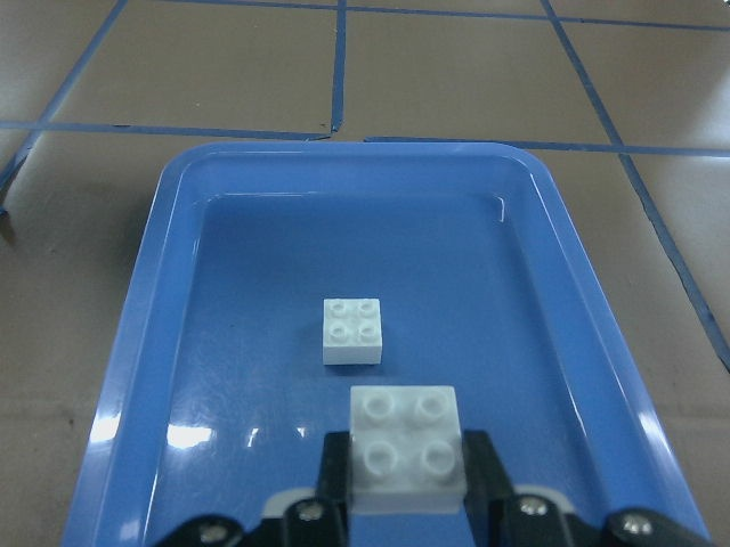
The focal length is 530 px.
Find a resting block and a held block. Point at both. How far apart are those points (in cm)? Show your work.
Resting block: at (353, 329), depth: about 28.7 cm
Held block: at (406, 451), depth: about 14.9 cm
Difference in the image plane: about 2.8 cm
Depth difference = 28.7 - 14.9 = 13.8 cm
Distance = sqrt(difference in the image plane^2 + depth difference^2) = sqrt(2.8^2 + 13.8^2) = 14.1 cm
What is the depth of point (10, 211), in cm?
36.2
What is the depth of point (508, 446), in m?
0.269
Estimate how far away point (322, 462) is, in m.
0.137
